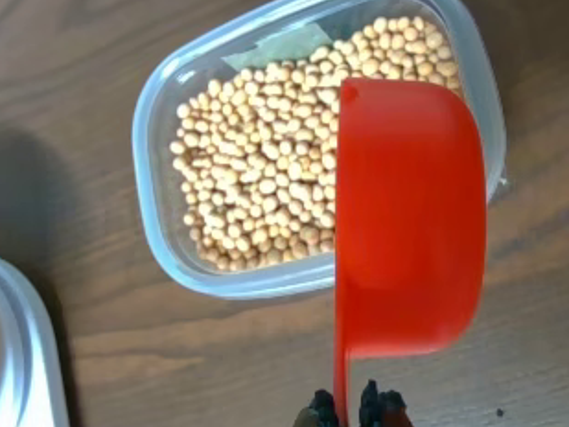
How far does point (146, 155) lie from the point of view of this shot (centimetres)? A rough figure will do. approx. 28 cm
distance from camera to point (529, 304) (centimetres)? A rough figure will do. approx. 26 cm
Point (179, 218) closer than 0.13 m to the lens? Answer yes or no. no
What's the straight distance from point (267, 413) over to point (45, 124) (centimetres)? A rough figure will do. approx. 25 cm
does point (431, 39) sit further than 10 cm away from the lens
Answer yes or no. yes
